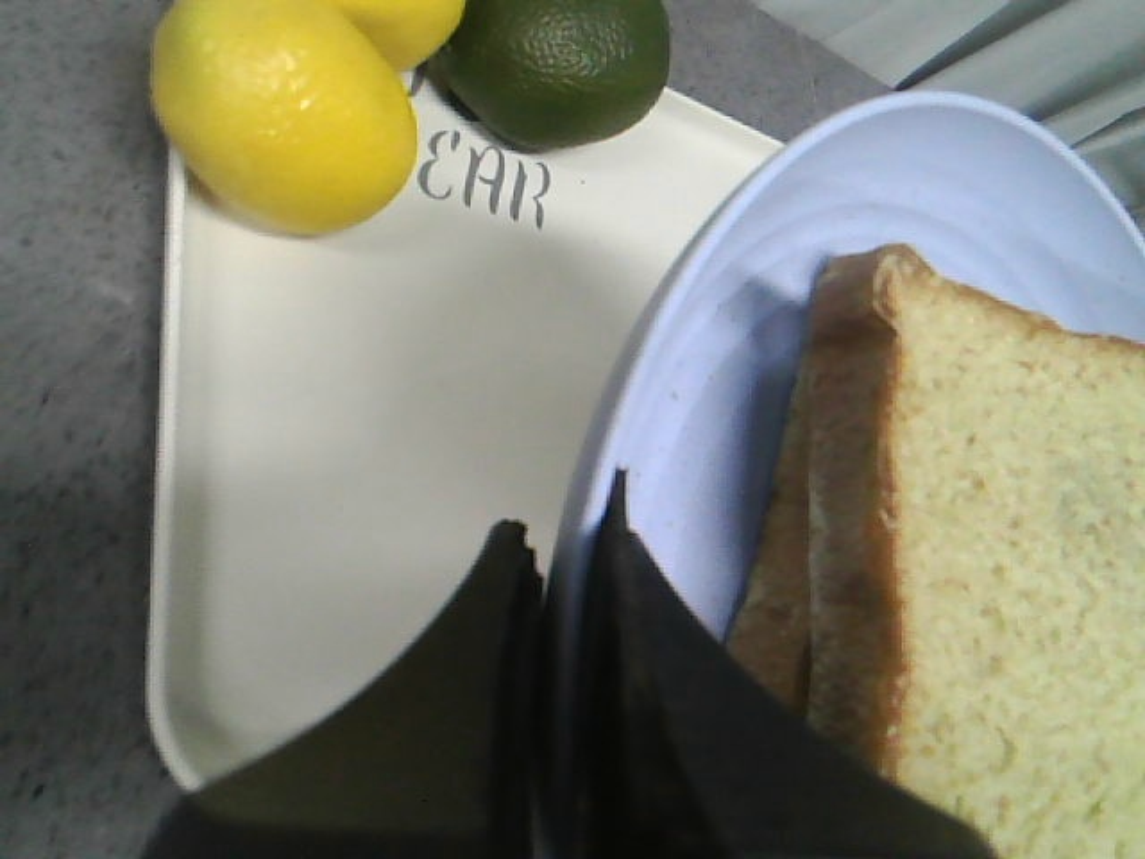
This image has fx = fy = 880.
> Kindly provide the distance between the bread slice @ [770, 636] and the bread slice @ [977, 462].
4.9 centimetres.
